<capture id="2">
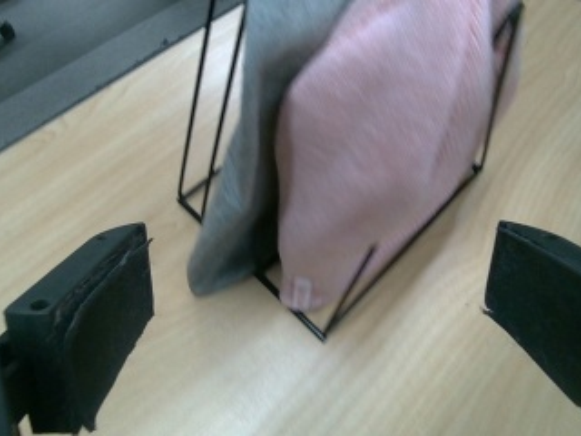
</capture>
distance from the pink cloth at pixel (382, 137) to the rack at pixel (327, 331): 15 cm
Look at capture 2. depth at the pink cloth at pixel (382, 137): 15 cm
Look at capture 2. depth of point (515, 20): 15 cm
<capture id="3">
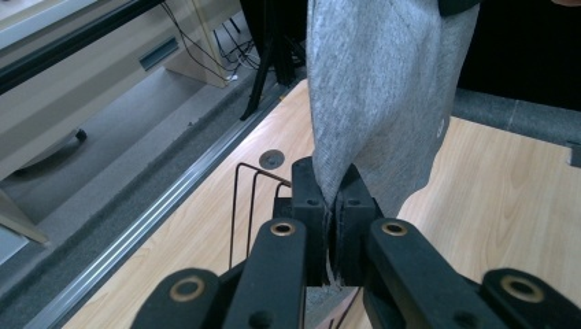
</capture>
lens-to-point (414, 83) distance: 14 cm
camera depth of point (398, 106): 12 cm
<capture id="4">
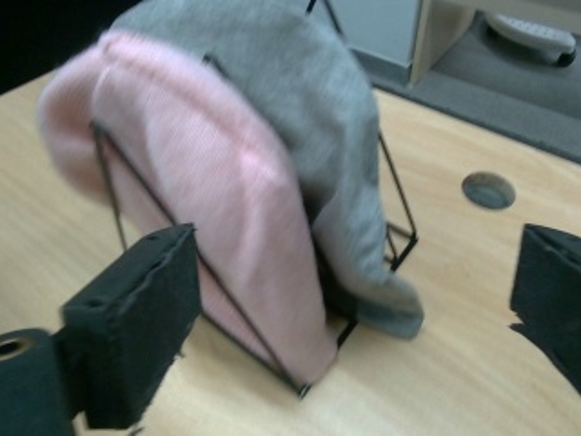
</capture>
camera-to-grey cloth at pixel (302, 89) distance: 20 cm
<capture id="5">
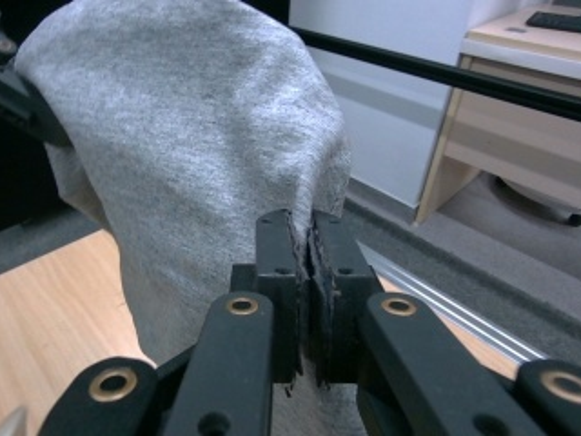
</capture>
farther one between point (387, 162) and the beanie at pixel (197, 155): point (387, 162)
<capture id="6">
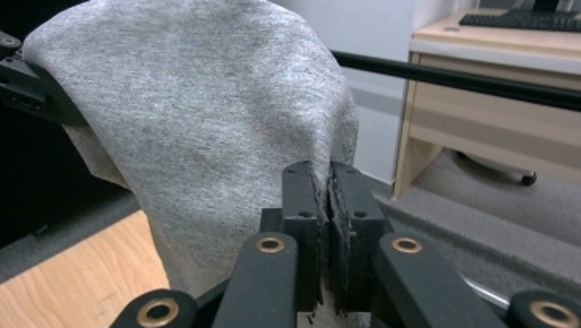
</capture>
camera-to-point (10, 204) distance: 134 cm
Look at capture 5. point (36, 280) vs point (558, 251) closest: point (36, 280)
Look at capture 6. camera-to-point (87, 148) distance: 18 cm
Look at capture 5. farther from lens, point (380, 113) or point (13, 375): point (380, 113)
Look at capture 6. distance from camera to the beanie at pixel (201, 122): 14 cm
